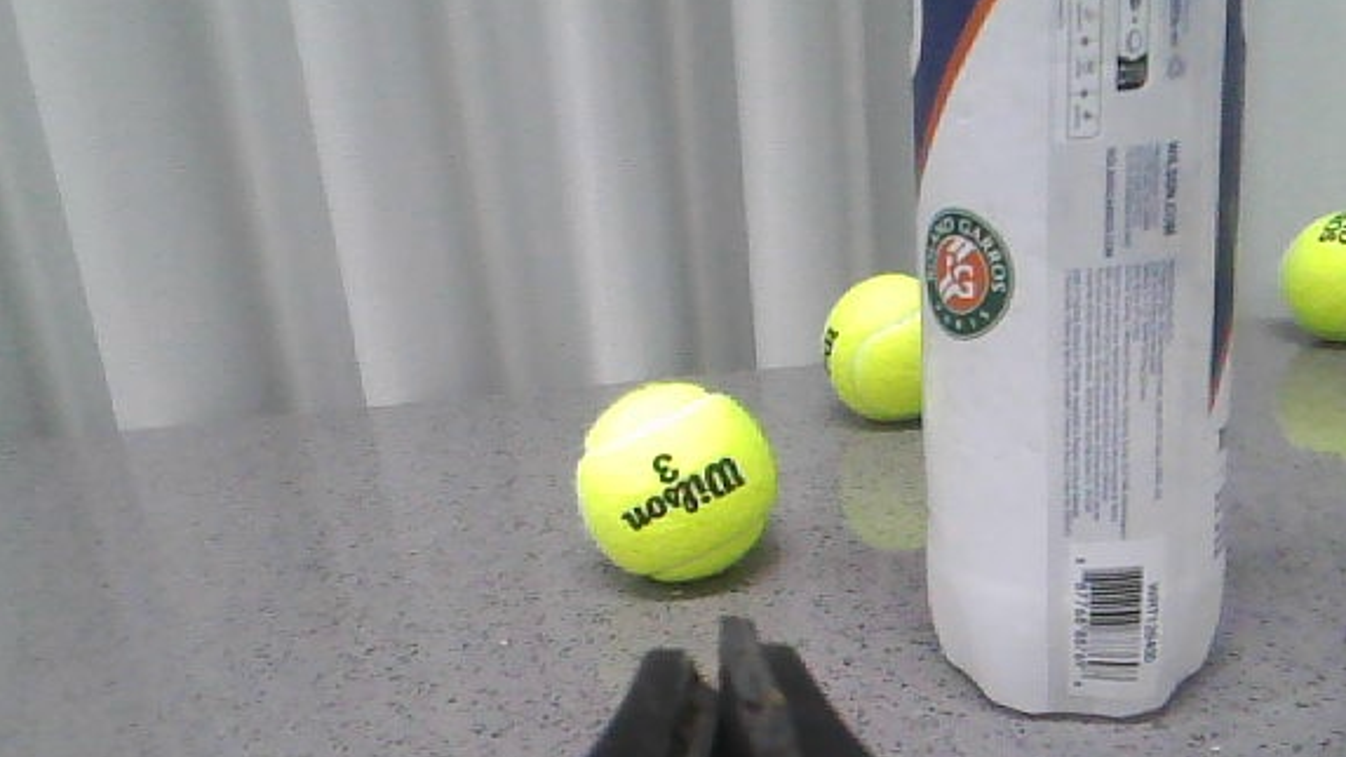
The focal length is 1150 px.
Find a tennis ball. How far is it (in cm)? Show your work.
Location: (677, 476)
Endpoints: (580, 456), (768, 507)
Apparent span = sqrt((768 - 580)**2 + (507 - 456)**2) = 195 px
True span ~ 6.5 cm
Distance from the camera = focal length * true span / apparent span = 1150 * 6.5 / 195 = 38.3 cm
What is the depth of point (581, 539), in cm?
44.6
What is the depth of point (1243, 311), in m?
0.684
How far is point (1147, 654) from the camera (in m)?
0.285
